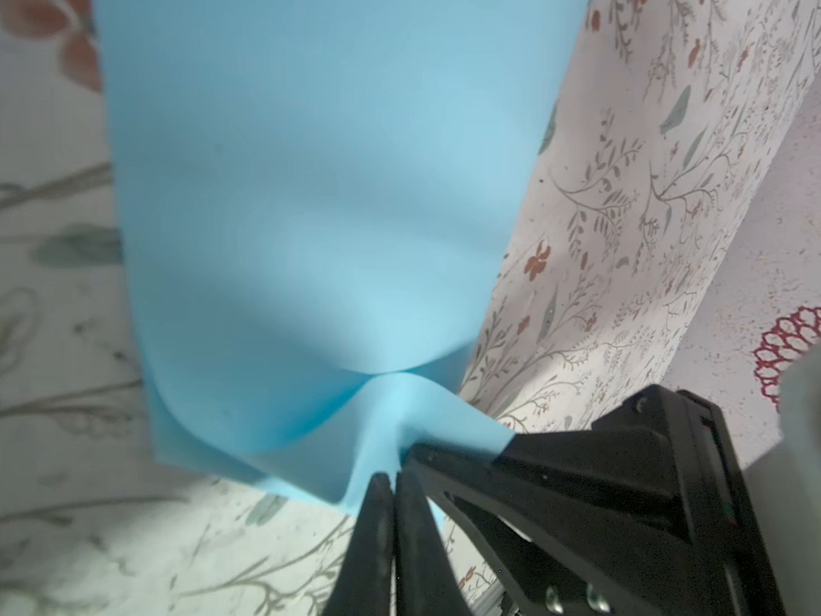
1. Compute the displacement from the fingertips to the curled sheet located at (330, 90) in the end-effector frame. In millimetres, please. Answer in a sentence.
In the end effector's own frame, reaching the curled sheet located at (330, 90) takes a move of 11 mm left, 86 mm up and 16 mm forward.
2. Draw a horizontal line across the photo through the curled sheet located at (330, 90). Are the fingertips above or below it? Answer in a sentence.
In the photo, the fingertips are below the curled sheet located at (330, 90).
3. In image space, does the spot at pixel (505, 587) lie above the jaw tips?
No.
